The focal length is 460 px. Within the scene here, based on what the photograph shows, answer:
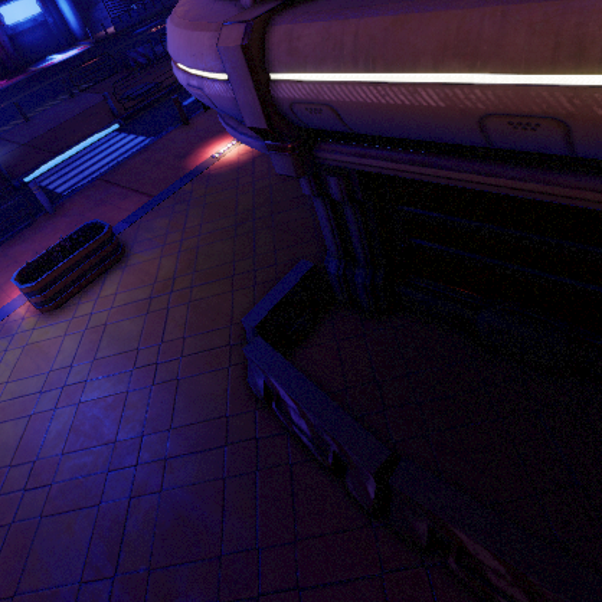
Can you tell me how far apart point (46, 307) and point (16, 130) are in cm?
1710

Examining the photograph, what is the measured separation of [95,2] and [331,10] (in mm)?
45772

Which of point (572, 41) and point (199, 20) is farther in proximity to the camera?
point (199, 20)

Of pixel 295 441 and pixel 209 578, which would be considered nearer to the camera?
pixel 209 578

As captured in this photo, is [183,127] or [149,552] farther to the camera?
[183,127]

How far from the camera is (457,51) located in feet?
9.93

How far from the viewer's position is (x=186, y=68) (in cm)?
538

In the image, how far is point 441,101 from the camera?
3.31 metres

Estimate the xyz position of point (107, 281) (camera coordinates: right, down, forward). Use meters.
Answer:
(-4.32, -0.48, 10.17)

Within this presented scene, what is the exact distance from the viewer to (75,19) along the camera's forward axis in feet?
120

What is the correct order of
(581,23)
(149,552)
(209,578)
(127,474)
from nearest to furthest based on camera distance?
1. (581,23)
2. (209,578)
3. (149,552)
4. (127,474)

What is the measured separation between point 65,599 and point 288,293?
15.0 ft

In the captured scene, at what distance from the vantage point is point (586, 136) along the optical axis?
2909 mm

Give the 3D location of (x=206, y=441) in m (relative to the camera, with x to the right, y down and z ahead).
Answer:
(-1.33, 1.91, 6.74)

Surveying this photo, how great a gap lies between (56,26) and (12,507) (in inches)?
1782

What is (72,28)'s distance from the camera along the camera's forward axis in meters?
37.3

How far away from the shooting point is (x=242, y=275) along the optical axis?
9053 millimetres

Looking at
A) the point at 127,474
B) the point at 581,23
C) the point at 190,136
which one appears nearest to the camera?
the point at 581,23

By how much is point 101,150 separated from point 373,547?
16.6 meters

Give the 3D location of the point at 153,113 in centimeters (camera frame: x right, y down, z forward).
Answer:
(-626, -798, 1843)

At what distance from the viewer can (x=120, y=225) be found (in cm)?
1180

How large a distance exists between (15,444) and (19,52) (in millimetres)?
42769

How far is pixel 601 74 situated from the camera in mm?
2593
